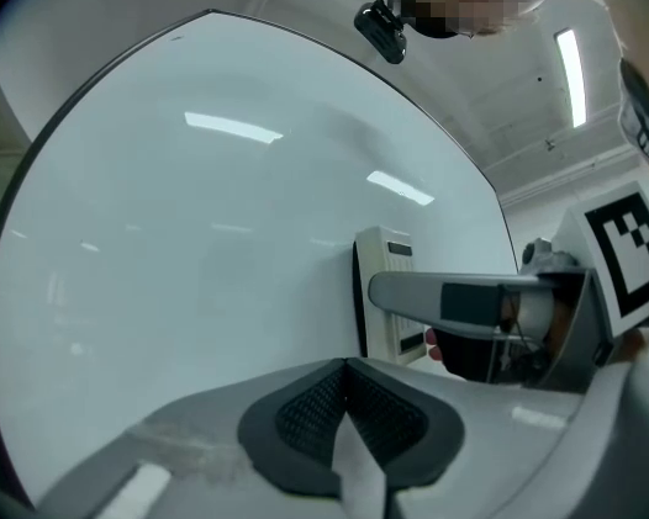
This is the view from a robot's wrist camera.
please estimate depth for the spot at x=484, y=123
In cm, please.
173.8 cm.

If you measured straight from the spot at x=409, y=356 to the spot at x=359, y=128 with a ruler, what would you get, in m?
0.323 m.

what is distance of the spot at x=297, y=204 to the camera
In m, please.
0.184 m.

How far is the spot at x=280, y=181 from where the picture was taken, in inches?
7.1 in.

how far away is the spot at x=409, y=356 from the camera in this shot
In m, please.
0.147 m.

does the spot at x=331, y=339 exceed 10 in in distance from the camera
No.

